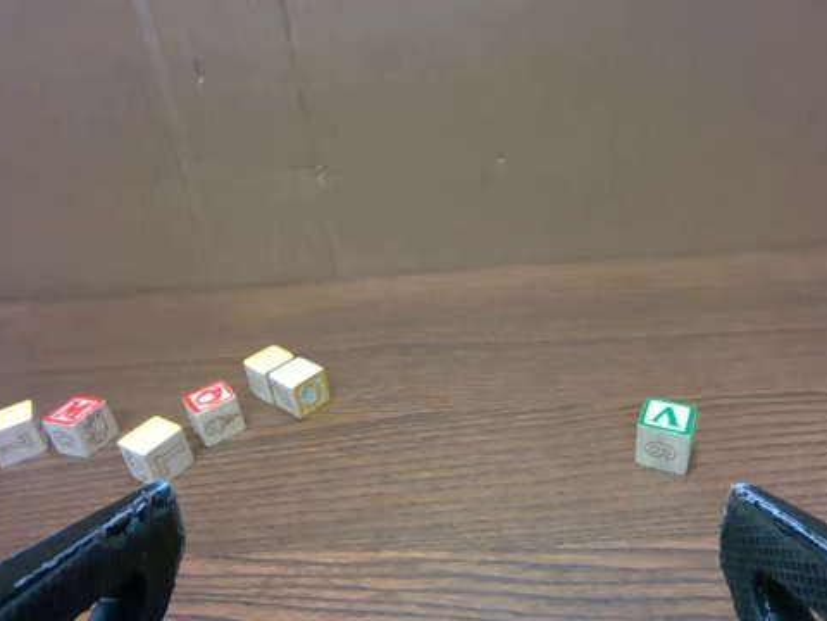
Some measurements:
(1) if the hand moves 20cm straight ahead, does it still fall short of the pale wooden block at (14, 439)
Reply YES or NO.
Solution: YES
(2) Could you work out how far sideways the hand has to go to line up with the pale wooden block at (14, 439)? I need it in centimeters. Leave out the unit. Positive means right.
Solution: -31.1
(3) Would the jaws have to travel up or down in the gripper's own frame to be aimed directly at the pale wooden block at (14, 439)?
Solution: down
